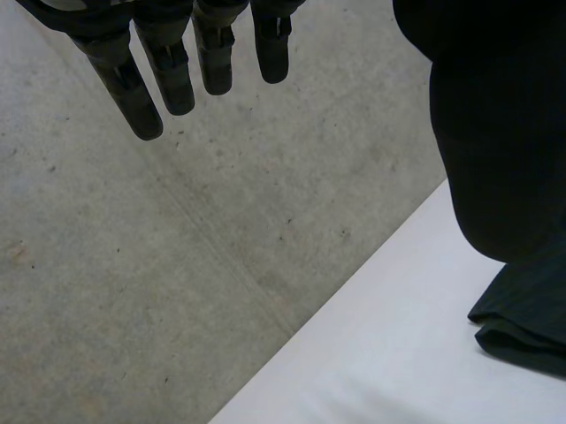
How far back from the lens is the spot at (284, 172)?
27.5 inches.
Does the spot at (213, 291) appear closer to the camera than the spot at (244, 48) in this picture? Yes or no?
Yes.
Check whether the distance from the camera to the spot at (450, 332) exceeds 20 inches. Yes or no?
No.
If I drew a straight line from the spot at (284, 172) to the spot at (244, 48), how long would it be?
10.9 inches.
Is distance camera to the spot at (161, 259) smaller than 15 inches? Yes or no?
No.
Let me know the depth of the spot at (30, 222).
21.4 inches.
